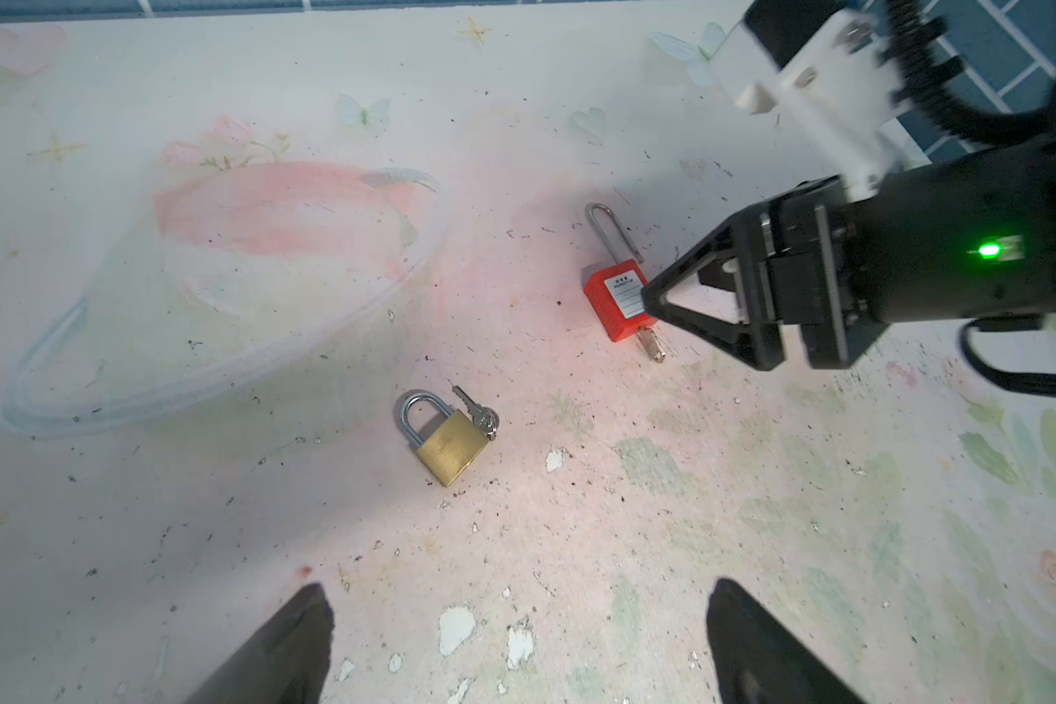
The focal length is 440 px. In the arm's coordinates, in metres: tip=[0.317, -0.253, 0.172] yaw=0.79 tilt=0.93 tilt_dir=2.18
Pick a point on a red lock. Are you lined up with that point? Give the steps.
Red lock: at (612, 287)
Where the gripper would land if lowered straight down: (440, 584)
Error right in the image ≈ 0.105 m
Error up in the image ≈ 0.172 m
Image right, in the arm's axes = (cos(yaw), sin(yaw)) = (cos(0.79), sin(0.79)) = (0.704, 0.710)
Image up, in the arm's axes = (-sin(yaw), cos(yaw)) = (-0.710, 0.704)
Move = error right × image right + error up × image up = 0.105 × (0.704, 0.710) + 0.172 × (-0.710, 0.704) = (-0.048, 0.196) m
New position = tip + move = (0.317, -0.253) + (-0.048, 0.196) = (0.269, -0.057) m
Distance to move = √((-0.048)² + 0.196²) = 0.202 m
Lined up (within 0.02 m)? 0.202 ≥ 0.02, so no
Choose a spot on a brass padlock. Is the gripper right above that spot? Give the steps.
Brass padlock: at (455, 443)
Where the gripper would land if lowered straight down: (440, 584)
Error right in the image ≈ 0.002 m
Error up in the image ≈ 0.069 m
Image right, in the arm's axes = (cos(yaw), sin(yaw)) = (cos(0.79), sin(0.79)) = (0.704, 0.710)
Image up, in the arm's axes = (-sin(yaw), cos(yaw)) = (-0.710, 0.704)
Move = error right × image right + error up × image up = 0.002 × (0.704, 0.710) + 0.069 × (-0.710, 0.704) = (-0.048, 0.050) m
New position = tip + move = (0.317, -0.253) + (-0.048, 0.050) = (0.269, -0.203) m
Distance to move = √((-0.048)² + 0.050²) = 0.069 m
Lined up (within 0.02 m)? 0.069 ≥ 0.02, so no
